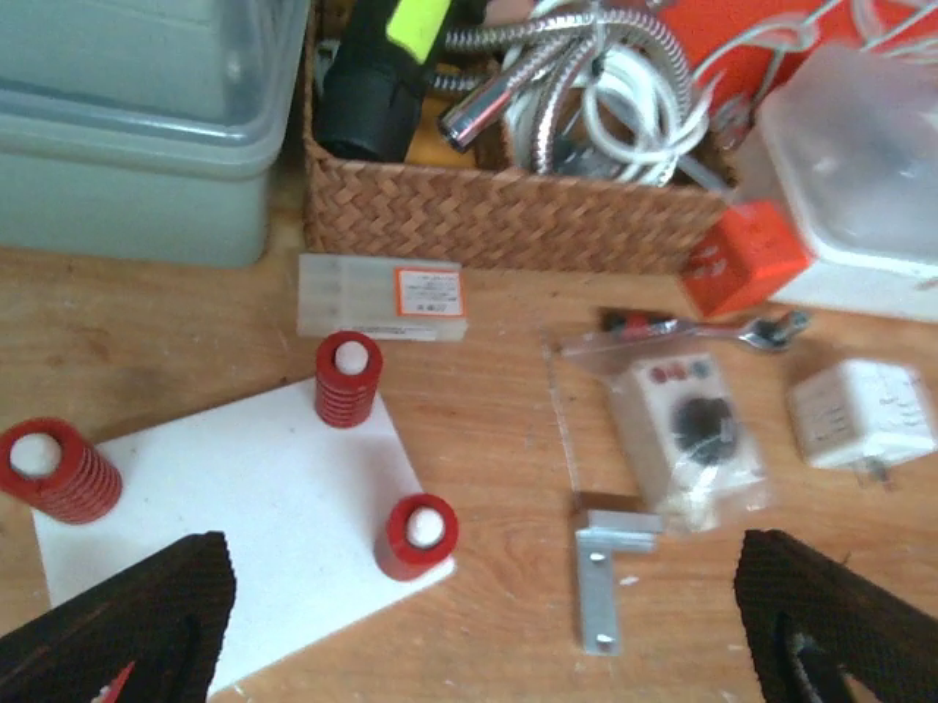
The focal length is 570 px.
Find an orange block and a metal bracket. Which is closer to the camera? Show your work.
Orange block: at (751, 255), depth ≈ 37.4 cm
Metal bracket: at (607, 533), depth ≈ 30.8 cm
Compare the depths: 30.8 < 37.4
Closer: metal bracket
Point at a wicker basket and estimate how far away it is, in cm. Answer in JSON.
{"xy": [509, 218], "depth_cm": 33.1}
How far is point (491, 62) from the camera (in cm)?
33.9
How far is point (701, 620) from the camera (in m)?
0.31
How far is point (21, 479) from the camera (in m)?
0.20
